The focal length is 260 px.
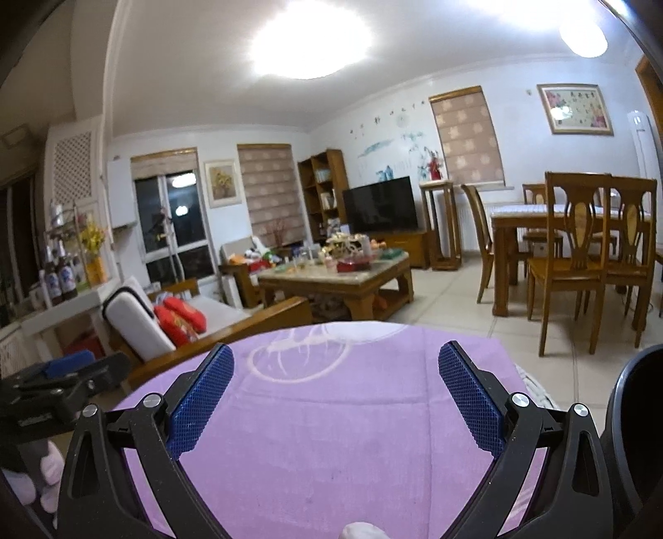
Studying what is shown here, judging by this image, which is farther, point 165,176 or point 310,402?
point 165,176

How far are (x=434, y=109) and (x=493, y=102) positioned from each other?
0.925 m

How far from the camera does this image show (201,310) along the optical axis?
2100 mm

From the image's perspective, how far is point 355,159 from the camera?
13.708 ft

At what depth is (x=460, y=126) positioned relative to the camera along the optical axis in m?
2.830

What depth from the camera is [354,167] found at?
4.256m

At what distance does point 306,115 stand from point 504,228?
13.247 ft

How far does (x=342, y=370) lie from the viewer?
1.082 ft

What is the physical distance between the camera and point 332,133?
4320 mm

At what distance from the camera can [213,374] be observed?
0.293 ft

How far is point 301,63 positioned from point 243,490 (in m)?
3.219

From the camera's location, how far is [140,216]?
2833 mm

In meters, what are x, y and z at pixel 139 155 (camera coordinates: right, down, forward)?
(-2.835, -1.829, 2.647)

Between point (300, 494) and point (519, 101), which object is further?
point (519, 101)

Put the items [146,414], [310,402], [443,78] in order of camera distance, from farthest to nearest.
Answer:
[443,78] → [310,402] → [146,414]

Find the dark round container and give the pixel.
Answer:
(634, 435)

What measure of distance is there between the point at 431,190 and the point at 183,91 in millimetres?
3431

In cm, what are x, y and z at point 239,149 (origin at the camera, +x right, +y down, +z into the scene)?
(-158.8, -223.3, 378.8)
